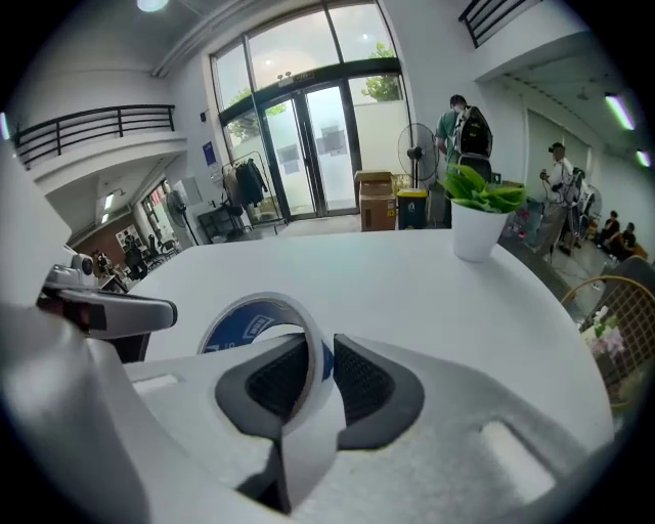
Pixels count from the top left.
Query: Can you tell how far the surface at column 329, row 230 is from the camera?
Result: 2.43 m
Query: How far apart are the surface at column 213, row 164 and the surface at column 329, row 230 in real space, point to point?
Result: 2.82 m
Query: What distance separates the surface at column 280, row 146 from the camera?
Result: 2.42 m
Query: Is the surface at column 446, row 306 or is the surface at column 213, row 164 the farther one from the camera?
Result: the surface at column 213, row 164
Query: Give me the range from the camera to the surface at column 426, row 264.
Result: 0.25 m
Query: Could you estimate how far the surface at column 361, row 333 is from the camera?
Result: 0.18 m
